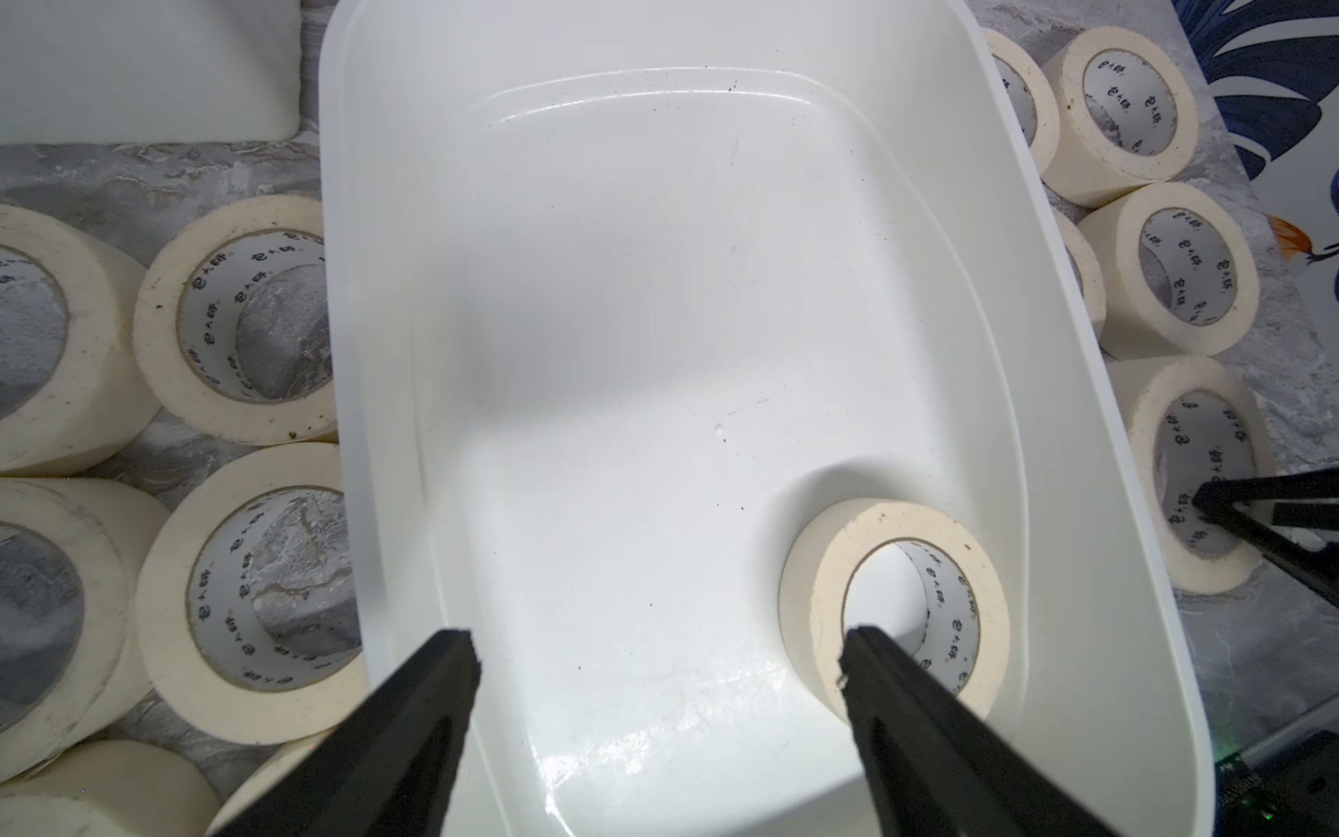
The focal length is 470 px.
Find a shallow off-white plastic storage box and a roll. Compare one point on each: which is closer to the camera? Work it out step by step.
Shallow off-white plastic storage box: at (704, 291), depth ≈ 29.1 cm
Roll: at (1123, 91), depth ≈ 36.0 cm
Compare the depths: 29.1 < 36.0
Closer to the camera: shallow off-white plastic storage box
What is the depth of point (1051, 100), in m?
0.32
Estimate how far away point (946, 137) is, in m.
0.27
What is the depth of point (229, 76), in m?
0.21
